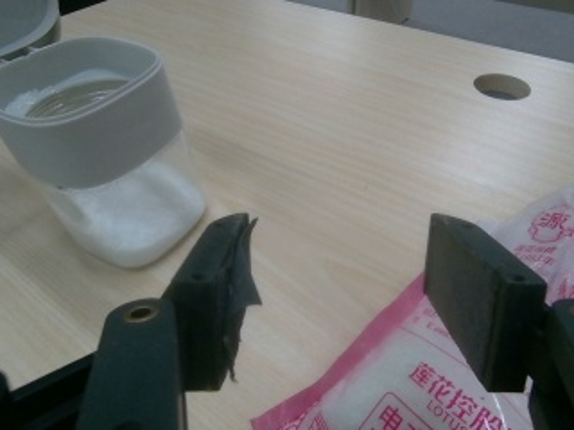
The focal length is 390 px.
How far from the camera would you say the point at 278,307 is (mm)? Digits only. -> 211
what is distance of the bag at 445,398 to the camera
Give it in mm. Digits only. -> 133
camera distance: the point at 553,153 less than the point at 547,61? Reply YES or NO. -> YES
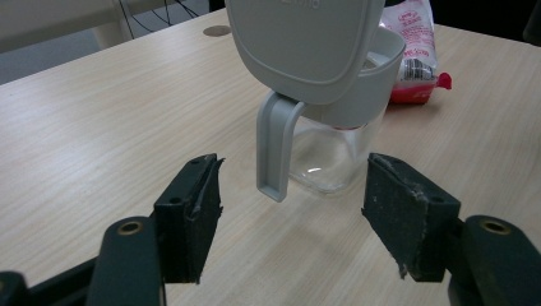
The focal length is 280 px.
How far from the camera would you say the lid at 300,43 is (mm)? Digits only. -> 123
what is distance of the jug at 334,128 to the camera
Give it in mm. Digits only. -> 170
